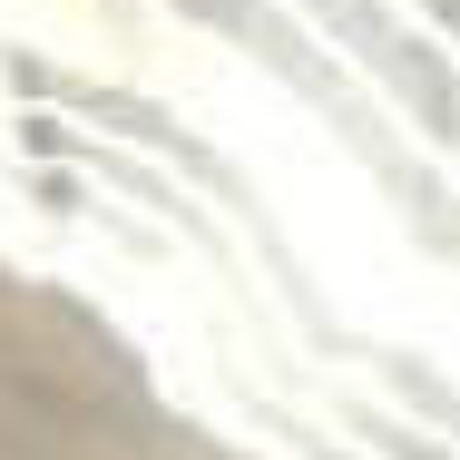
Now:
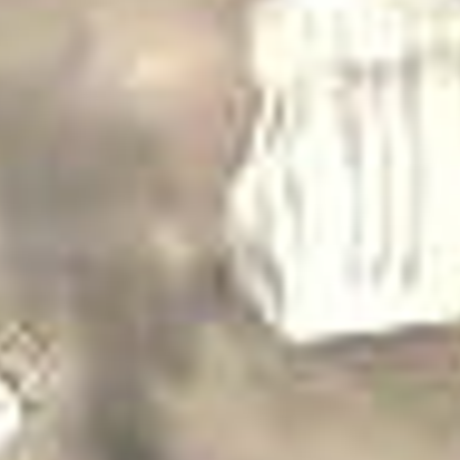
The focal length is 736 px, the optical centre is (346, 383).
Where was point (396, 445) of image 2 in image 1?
out of view
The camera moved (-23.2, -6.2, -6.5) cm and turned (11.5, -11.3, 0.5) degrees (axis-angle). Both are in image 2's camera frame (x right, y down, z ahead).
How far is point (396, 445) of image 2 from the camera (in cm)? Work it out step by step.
Match in image 1: out of view, so can't triangulate
Estimated depth ≈ 39.4 cm
